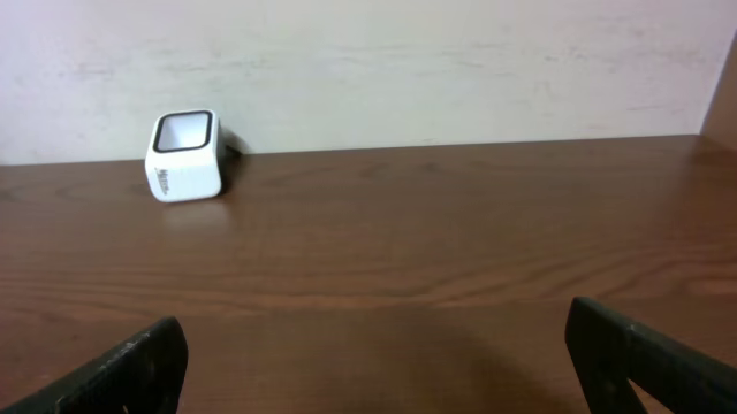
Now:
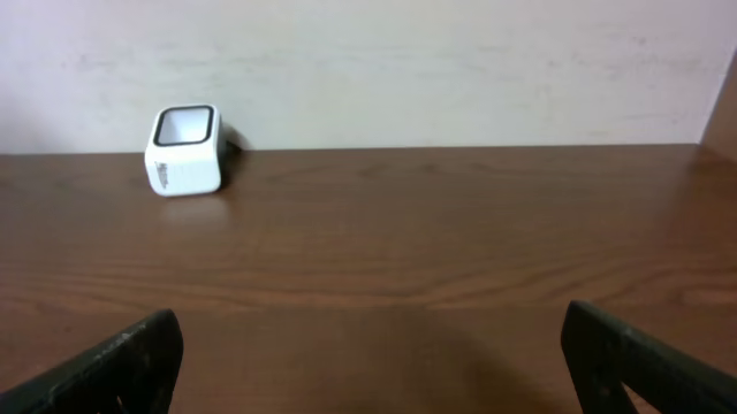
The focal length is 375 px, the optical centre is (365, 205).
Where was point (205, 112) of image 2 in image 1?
[204, 117]
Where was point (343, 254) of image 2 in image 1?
[346, 255]
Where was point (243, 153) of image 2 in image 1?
[243, 157]
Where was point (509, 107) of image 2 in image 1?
[507, 103]
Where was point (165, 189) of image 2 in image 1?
[166, 195]
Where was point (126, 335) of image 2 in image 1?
on the gripper
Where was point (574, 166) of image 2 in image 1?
[574, 160]
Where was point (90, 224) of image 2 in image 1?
[92, 232]
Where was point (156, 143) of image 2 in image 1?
[155, 149]
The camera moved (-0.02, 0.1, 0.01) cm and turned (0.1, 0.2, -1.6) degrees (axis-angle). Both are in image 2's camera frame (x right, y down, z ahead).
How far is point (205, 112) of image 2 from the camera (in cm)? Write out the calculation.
In image 1: (204, 117)
Lens distortion: small
Without the rotation = (204, 117) rotated by (-0.1, -0.2, 1.6) degrees = (205, 113)
Parallax in y = 113 − 112 = 1 px, too small to triangulate
Depth ≈ 51.5 cm
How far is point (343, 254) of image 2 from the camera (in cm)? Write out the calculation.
In image 1: (346, 255)
Lens distortion: small
Without the rotation = (346, 255) rotated by (-0.1, -0.2, 1.6) degrees = (343, 255)
Parallax in y = 255 − 254 = 1 px, too small to triangulate
Depth ≈ 38.3 cm
